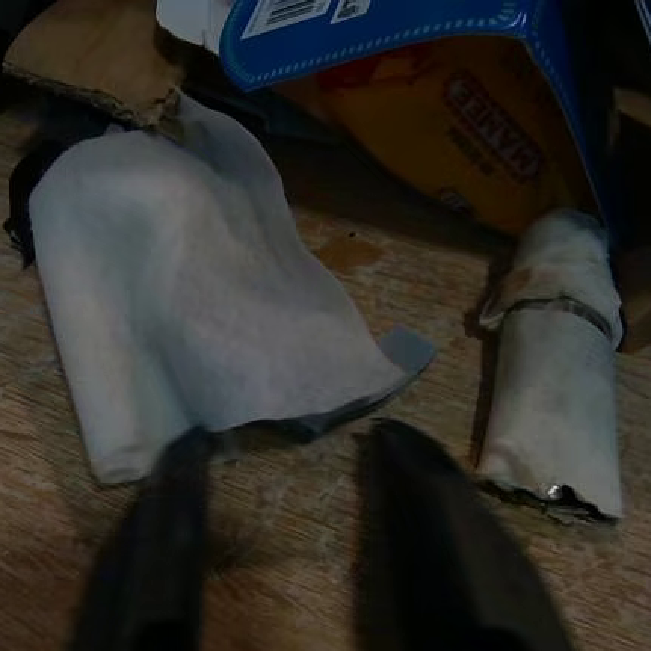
<question>I'm about to grab the rolled-up scrap. How wide is it?</question>
<answer>2.5 centimeters</answer>
<question>How far into the scene is the rolled-up scrap, counting from the camera?</question>
<answer>12.8 centimeters</answer>
